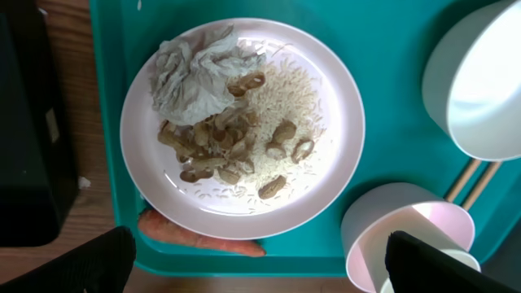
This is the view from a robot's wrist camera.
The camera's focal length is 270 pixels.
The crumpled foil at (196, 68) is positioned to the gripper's left.
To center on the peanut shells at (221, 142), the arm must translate left.
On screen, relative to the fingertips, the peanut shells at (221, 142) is higher.
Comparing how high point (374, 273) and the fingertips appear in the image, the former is lower.
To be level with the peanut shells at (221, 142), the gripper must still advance 99 mm.
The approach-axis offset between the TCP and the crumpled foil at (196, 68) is 94 mm.
